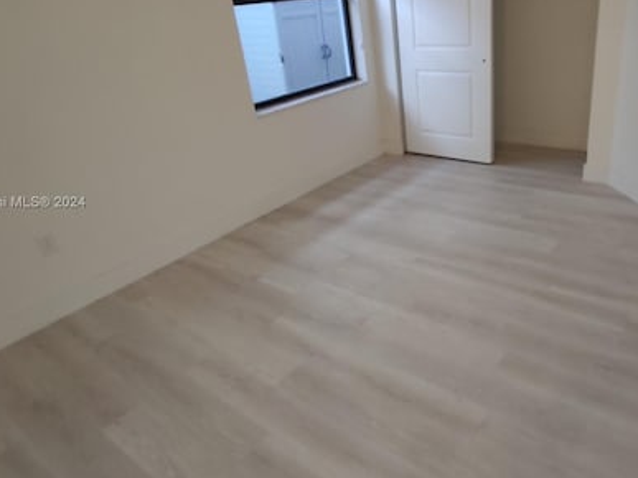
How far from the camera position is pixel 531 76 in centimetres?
388

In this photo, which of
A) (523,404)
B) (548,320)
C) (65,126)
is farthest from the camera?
(65,126)

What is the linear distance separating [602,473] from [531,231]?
5.16 ft

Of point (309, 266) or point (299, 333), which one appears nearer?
point (299, 333)

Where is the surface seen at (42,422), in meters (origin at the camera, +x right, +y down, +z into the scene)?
(-0.97, 0.65, 2.01)

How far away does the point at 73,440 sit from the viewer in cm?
190

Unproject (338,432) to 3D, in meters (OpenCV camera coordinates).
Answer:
(0.08, 0.65, 1.70)

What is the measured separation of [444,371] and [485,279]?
2.22 feet

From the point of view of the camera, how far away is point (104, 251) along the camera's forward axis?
2.73 m

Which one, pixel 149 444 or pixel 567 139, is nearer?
pixel 149 444

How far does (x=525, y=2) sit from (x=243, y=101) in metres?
2.48

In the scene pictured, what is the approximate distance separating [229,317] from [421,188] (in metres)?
1.73

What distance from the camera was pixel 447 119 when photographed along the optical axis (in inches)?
150

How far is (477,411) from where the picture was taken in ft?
5.41

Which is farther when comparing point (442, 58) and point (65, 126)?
point (442, 58)

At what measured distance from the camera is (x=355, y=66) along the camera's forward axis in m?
3.91

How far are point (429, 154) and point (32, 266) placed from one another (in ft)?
9.41

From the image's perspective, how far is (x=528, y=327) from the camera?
197 cm

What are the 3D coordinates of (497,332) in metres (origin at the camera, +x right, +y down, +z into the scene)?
(0.75, 0.39, 1.98)

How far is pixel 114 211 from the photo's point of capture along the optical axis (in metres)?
2.72

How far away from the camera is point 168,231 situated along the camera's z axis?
2.97 meters

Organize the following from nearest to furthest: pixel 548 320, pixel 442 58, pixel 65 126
1. pixel 548 320
2. pixel 65 126
3. pixel 442 58

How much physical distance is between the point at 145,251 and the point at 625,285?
8.19 feet
